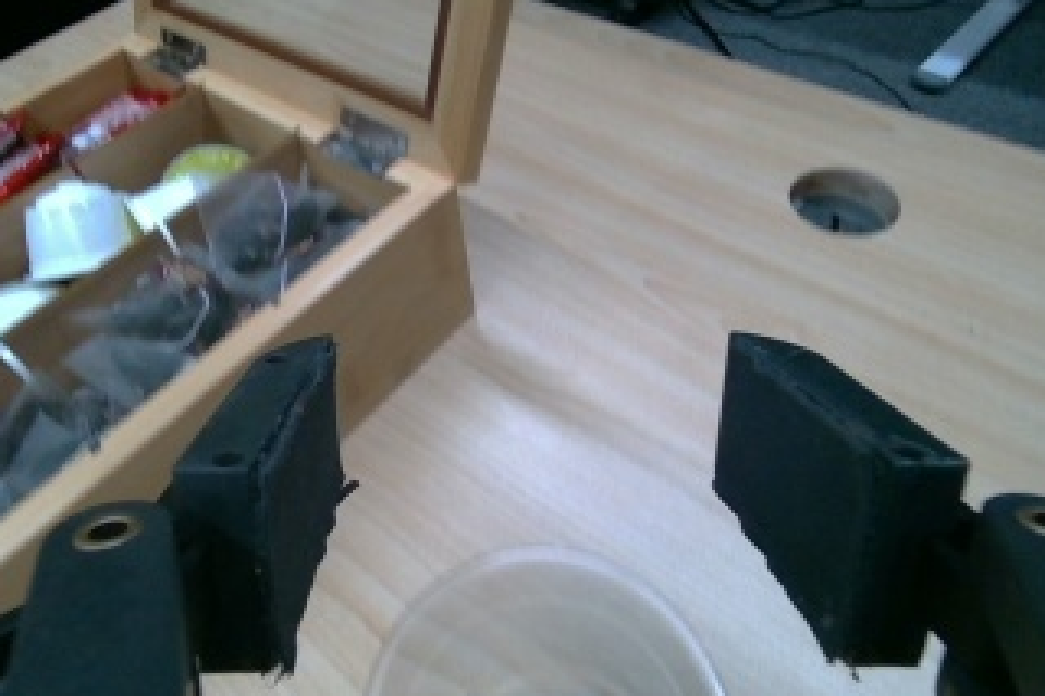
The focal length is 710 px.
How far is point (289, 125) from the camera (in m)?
0.300
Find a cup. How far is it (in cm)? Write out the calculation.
Location: (80, 227)
Edges: (27, 230), (132, 230)
Size in pixels = 132 − 27 = 105 px
Real size ≈ 4.0 cm
Depth = focal length × real size ÷ size in pixels = 710 × 4.0 ÷ 105 = 27.0 cm
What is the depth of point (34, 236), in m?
0.281
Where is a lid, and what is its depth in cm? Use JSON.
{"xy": [360, 31], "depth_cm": 29.8}
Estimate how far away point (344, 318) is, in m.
0.253
